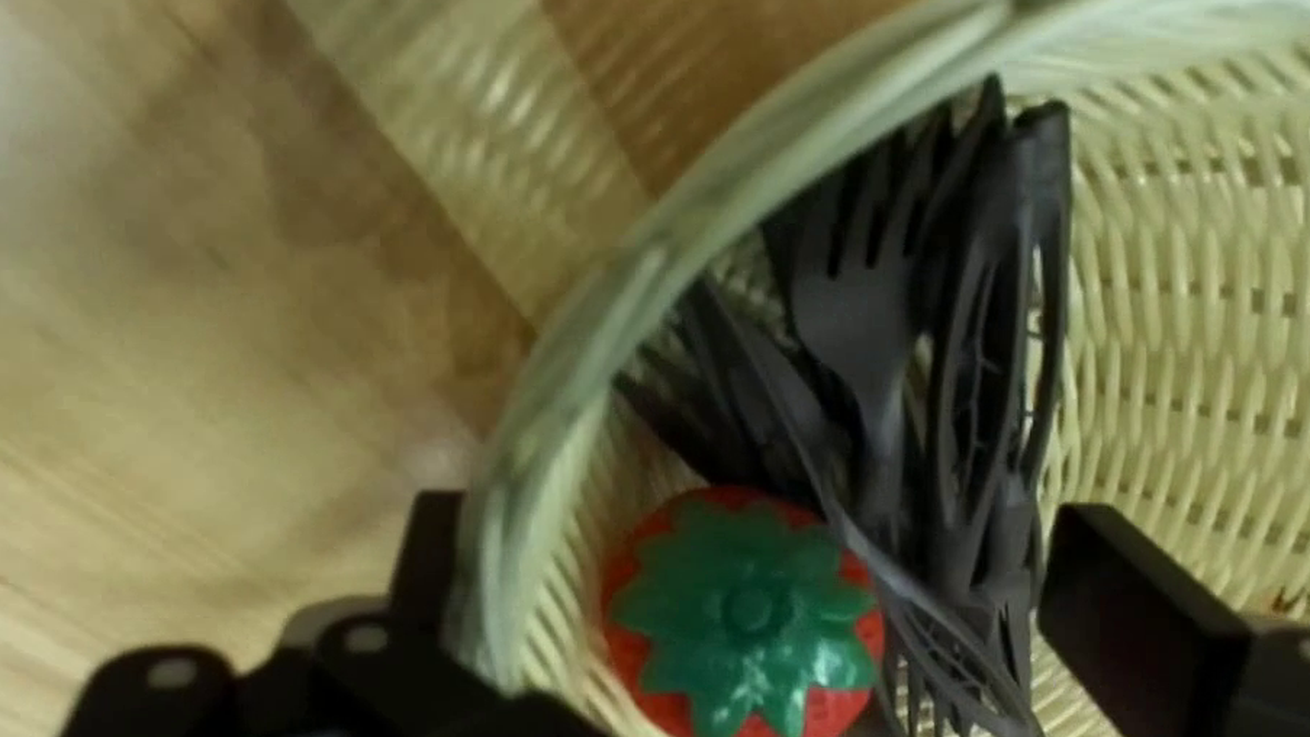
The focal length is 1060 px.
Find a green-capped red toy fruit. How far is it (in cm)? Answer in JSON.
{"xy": [743, 621], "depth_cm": 16.5}
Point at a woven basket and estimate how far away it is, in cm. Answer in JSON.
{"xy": [1265, 63], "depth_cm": 16.6}
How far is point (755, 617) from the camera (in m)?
0.17
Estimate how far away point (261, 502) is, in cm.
19.3
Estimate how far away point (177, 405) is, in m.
0.17
